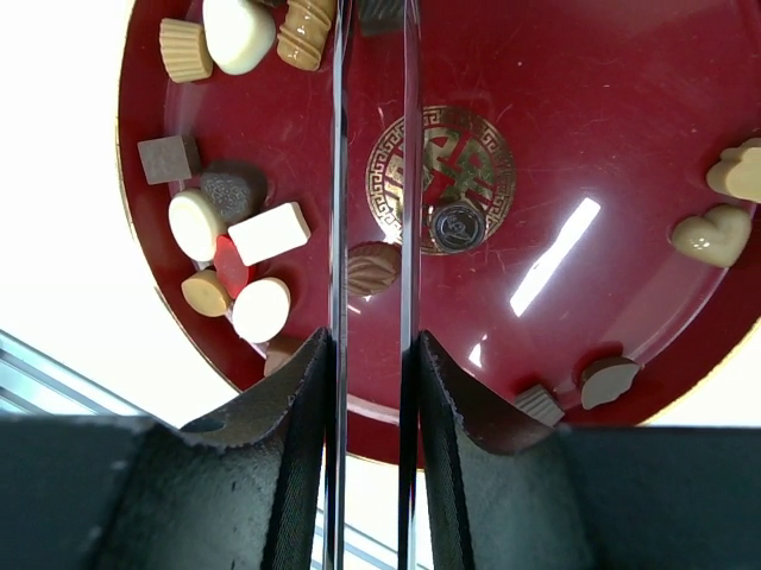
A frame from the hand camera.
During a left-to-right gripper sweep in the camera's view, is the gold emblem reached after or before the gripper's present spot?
After
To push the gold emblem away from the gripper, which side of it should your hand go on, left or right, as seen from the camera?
Left
